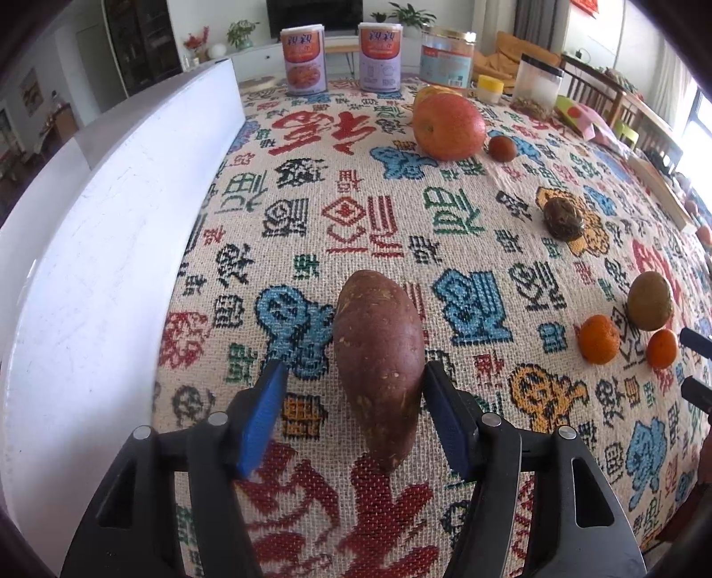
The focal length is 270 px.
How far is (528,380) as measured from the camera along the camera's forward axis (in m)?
0.125

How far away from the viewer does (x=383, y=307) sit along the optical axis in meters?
0.110

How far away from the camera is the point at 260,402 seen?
0.273ft

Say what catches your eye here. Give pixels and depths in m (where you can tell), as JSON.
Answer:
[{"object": "small yellow-lidded jar", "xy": [490, 88], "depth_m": 0.316}, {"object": "clear canister", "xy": [539, 85]}, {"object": "glass jar", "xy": [447, 56]}, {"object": "white box wall", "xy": [111, 214]}, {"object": "reddish-brown sweet potato", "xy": [381, 363], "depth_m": 0.099}, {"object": "patterned tablecloth", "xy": [356, 209], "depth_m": 0.193}]

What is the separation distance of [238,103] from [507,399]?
0.399 metres

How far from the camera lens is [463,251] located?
171 millimetres

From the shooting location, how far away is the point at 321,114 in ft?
0.951

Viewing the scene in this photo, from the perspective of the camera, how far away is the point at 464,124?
18.2 cm

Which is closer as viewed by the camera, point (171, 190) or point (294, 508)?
point (294, 508)

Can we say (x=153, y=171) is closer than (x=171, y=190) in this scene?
Yes

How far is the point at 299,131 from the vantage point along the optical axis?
26.3 cm

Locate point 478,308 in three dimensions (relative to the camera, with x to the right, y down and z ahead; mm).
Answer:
(74, 8, 149)

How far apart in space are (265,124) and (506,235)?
297 mm

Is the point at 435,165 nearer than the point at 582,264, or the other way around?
the point at 582,264

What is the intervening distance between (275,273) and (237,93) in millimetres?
276

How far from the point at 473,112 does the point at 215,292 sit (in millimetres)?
246

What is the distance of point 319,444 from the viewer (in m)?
0.115

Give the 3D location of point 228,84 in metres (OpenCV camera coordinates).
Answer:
(-0.143, -0.242, 0.223)
